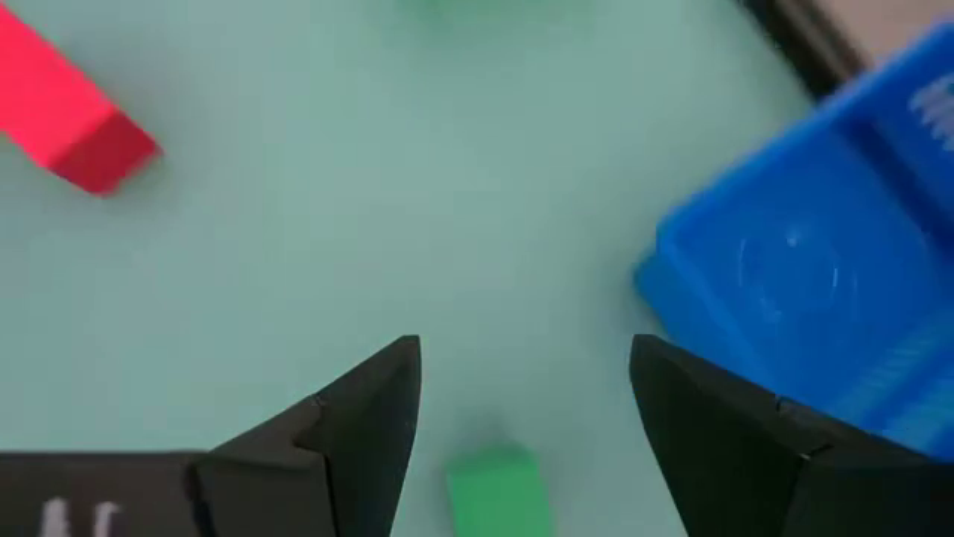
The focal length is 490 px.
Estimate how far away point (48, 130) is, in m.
0.148
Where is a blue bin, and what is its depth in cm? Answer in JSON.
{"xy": [835, 284], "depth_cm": 19.6}
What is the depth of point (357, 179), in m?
0.179
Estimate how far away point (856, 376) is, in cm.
18.4
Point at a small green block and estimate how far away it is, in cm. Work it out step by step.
Position in the image: (495, 490)
Endpoints: (447, 488), (546, 488)
Span in the image = 546 - 447 = 99 px
Physical span ~ 2.9 cm
Distance = focal length * physical span / span in the image = 490 * 2.9 / 99 = 14.4 cm
